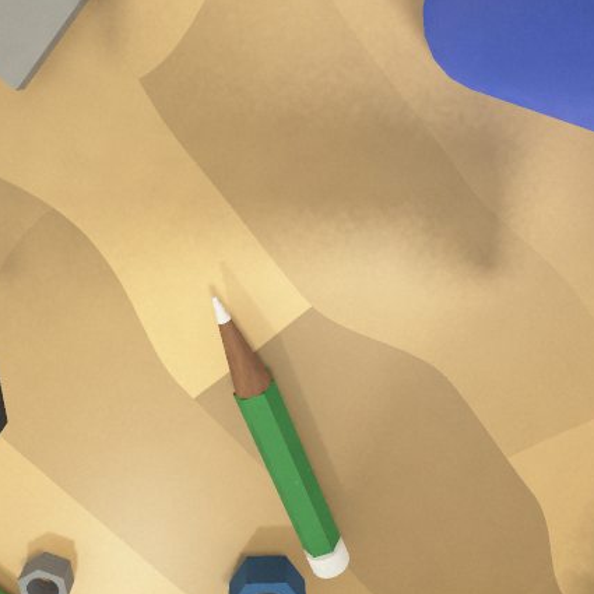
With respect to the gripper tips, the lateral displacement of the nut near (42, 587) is 0.07 meters left.
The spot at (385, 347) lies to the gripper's right.
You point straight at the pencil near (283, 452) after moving 0.00 meters left and 0.04 meters down.
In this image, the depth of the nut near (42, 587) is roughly 0.18 meters.
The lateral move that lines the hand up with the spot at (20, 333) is 0.07 meters left.
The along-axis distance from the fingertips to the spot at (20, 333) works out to 0.05 meters.
